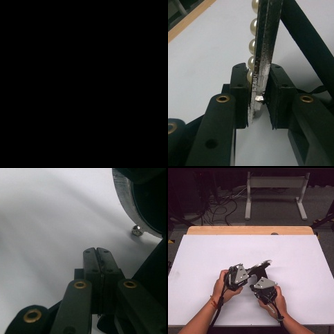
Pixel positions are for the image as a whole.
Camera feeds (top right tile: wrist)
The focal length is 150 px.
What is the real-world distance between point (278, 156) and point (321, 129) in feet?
0.326

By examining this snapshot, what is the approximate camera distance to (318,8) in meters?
0.269

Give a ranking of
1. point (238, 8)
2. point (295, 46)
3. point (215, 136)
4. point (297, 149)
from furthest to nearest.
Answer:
point (238, 8)
point (295, 46)
point (297, 149)
point (215, 136)

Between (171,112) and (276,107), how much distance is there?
0.596ft

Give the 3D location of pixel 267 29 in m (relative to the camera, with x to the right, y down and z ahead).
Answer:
(0.008, -0.025, 0.071)

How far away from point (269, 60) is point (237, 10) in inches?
12.46

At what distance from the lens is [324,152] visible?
0.166 feet

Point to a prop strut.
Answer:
(310,44)

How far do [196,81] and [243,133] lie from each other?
0.123 meters

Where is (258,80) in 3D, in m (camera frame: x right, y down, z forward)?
(0.005, -0.001, 0.088)

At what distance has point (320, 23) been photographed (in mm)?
243

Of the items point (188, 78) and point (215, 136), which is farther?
point (188, 78)

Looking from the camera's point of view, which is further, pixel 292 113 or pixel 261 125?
pixel 261 125

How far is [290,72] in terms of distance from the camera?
201 mm

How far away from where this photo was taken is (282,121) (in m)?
0.092

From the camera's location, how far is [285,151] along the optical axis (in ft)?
0.475

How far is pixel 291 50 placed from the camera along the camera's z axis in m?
0.224

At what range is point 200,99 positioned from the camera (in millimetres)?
213
